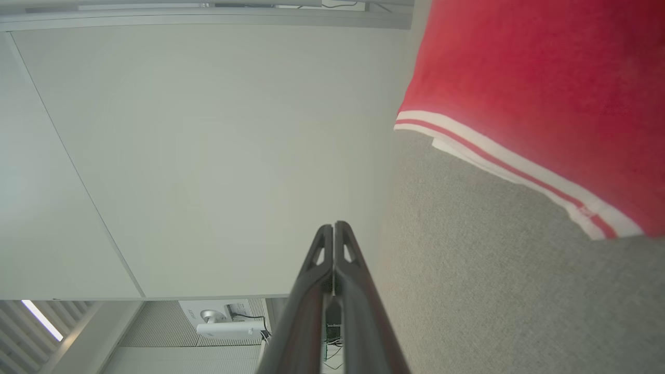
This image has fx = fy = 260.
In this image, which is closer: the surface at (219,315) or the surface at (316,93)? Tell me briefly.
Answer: Looks like the surface at (316,93).
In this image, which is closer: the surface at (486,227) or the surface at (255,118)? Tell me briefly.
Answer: Looks like the surface at (486,227).
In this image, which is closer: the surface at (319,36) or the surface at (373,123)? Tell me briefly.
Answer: Looks like the surface at (319,36).
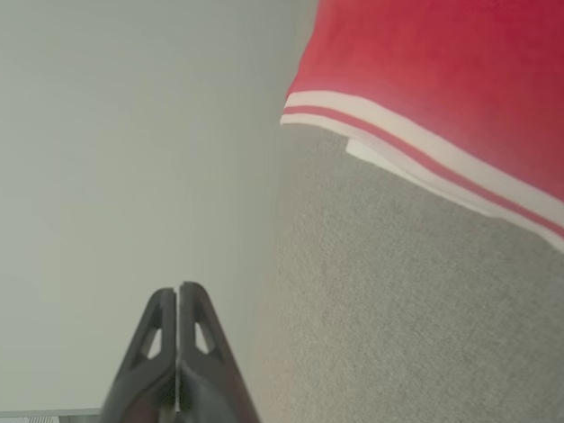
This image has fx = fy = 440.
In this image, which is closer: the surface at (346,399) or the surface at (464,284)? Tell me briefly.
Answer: Looks like the surface at (464,284).
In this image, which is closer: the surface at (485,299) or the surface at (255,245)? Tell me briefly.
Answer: Looks like the surface at (485,299).
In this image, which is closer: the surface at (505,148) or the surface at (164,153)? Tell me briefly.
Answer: Looks like the surface at (505,148).
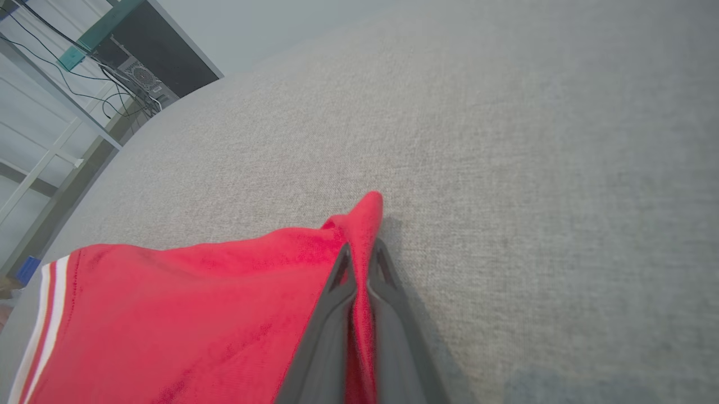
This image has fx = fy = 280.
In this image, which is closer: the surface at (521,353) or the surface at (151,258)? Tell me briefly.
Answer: Looks like the surface at (521,353).
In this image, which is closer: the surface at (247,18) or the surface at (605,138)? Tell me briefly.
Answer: Looks like the surface at (605,138).
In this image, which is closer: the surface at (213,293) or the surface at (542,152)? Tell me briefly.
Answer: Looks like the surface at (542,152).
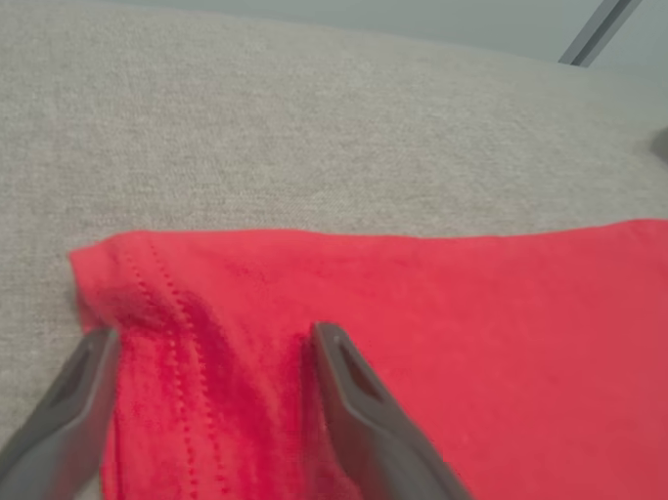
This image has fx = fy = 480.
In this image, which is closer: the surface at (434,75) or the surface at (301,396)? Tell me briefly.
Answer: Looks like the surface at (301,396).
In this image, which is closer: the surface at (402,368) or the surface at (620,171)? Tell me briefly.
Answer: Looks like the surface at (402,368).
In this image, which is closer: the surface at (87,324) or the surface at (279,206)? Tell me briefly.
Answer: Looks like the surface at (87,324).
